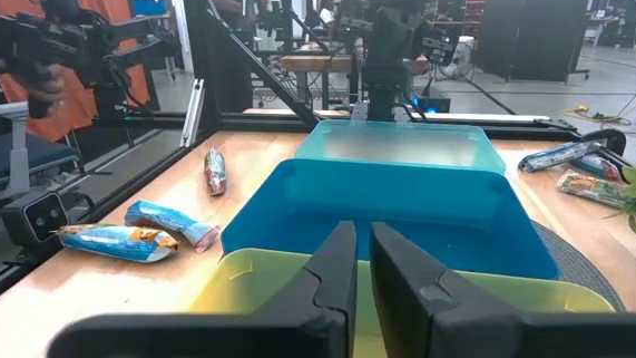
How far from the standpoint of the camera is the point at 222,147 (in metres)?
0.693

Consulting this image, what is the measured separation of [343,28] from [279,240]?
0.338 metres

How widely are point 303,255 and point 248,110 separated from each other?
26.43 inches

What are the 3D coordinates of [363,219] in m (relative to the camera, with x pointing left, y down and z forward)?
(-0.057, 0.049, 0.441)

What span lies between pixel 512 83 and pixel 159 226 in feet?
19.389

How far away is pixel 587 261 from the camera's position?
1.149ft

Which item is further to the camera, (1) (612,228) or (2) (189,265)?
(1) (612,228)

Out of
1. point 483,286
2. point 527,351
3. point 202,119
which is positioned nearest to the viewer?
point 527,351

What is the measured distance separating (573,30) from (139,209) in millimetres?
6124

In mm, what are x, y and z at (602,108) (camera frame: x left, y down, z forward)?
(-3207, -792, 3890)

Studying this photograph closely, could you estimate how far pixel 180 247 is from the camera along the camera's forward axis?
398 millimetres

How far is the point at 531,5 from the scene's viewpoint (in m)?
4.840

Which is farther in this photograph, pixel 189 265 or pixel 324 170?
pixel 324 170

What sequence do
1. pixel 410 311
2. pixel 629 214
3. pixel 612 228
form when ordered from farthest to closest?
pixel 612 228
pixel 629 214
pixel 410 311

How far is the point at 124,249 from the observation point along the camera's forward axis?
1.206 ft

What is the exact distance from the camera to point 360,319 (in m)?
0.267

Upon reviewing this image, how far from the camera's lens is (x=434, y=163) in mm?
421

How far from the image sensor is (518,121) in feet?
2.460

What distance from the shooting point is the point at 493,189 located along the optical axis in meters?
0.392

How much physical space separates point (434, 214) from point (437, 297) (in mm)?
382

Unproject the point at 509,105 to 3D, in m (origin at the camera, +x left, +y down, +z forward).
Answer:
(-2.257, -0.866, 4.121)

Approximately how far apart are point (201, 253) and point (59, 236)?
5.84 inches

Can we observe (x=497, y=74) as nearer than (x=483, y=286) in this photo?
No
